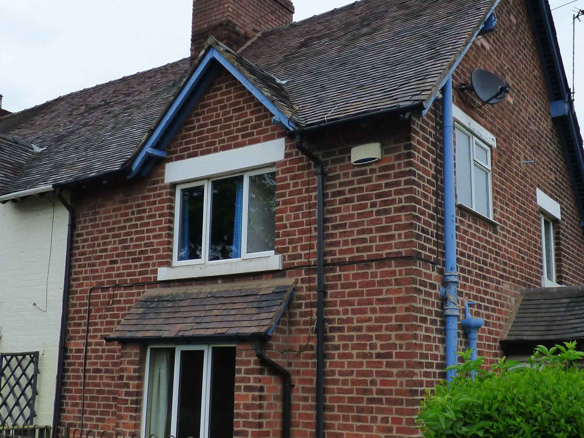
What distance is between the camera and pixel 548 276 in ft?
43.7

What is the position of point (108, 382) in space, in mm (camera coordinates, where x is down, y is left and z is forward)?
(2586, 2890, 11393)

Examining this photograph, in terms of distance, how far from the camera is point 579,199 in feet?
48.9

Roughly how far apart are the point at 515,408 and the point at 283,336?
18.2 ft

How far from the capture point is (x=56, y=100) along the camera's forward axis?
2024 cm

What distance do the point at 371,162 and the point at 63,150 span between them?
784 centimetres

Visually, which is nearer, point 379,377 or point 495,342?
point 379,377

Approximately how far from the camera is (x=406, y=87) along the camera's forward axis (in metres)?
9.05

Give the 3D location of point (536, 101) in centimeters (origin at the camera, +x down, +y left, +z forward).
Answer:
(-217, -455, 1336)

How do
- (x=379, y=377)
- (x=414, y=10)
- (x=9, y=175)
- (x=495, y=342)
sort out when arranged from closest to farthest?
(x=379, y=377), (x=495, y=342), (x=414, y=10), (x=9, y=175)

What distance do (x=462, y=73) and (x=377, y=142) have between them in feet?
7.52

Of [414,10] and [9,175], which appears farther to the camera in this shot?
[9,175]

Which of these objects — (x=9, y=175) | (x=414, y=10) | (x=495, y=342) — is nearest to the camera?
(x=495, y=342)

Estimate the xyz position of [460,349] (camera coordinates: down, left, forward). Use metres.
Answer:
(1.68, -2.17, 9.13)

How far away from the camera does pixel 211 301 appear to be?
10.1 metres

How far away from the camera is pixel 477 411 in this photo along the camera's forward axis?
4.04 meters

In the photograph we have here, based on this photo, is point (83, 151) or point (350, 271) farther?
point (83, 151)

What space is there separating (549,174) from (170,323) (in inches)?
305

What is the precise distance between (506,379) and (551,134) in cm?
1070

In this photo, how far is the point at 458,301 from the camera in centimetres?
917

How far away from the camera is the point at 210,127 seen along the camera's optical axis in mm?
11101

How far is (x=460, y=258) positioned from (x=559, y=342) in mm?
2173

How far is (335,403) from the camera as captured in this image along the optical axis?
8.79m
